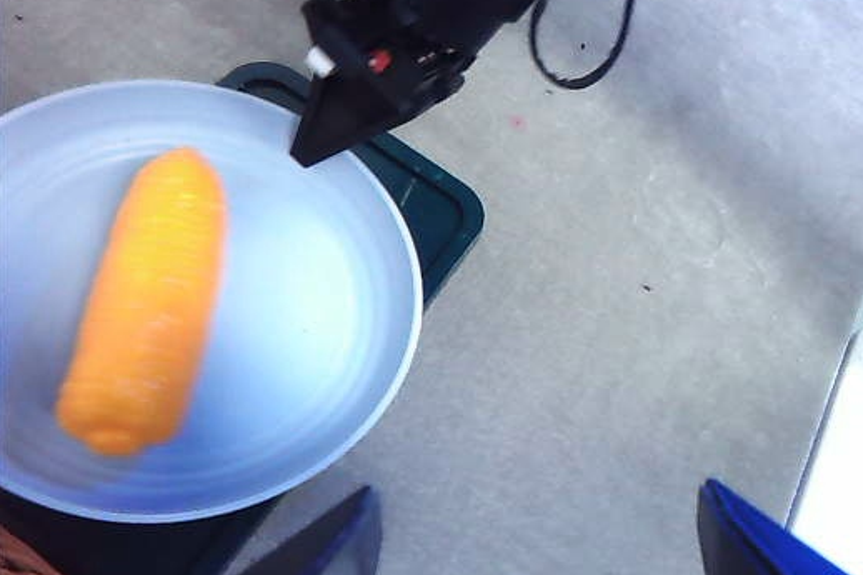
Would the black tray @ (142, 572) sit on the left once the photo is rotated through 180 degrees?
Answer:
no
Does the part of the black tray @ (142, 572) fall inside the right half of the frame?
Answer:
no
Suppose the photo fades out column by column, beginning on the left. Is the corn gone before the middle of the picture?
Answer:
yes
